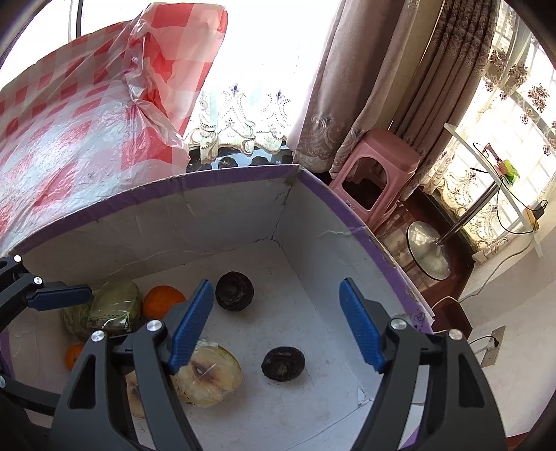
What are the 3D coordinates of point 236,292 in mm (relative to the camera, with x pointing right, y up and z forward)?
(-38, -62, 197)

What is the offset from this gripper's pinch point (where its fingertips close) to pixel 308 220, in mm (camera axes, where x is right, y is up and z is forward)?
(29, 44, 75)

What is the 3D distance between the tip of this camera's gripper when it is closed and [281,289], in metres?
0.110

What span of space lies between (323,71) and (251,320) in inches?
36.24

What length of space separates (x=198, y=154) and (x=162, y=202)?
3.159 ft

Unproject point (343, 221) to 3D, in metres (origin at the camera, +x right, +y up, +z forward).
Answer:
(0.054, 0.006, 0.171)

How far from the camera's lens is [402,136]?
3.509 ft

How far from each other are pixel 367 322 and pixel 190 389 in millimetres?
157

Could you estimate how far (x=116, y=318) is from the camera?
13.5 centimetres

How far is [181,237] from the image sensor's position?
0.196 metres

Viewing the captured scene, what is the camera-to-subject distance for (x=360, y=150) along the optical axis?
34.25 inches

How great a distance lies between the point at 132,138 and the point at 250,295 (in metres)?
0.204

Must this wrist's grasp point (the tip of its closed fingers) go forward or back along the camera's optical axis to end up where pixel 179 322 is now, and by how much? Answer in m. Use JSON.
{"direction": "back", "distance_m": 0.054}

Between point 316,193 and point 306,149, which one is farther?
point 306,149

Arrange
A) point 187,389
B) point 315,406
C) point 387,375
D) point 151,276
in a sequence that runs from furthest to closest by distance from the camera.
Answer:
point 151,276 → point 315,406 → point 187,389 → point 387,375

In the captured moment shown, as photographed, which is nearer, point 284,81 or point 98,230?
point 98,230

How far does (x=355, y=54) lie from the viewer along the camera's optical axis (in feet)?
1.852

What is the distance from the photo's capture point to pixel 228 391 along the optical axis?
0.461ft

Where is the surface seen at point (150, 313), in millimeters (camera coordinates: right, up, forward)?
(-115, -78, 159)

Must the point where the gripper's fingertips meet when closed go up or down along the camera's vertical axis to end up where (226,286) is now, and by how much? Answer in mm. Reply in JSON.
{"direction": "down", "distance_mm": 20}

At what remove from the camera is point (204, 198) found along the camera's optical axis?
0.173 m

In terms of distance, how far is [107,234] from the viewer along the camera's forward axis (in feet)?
0.464

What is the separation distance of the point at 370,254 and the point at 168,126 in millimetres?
258

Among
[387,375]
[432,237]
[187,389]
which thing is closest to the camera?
[387,375]

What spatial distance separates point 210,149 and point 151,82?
2.629ft

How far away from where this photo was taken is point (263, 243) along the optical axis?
0.265m

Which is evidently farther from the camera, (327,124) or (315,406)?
(327,124)
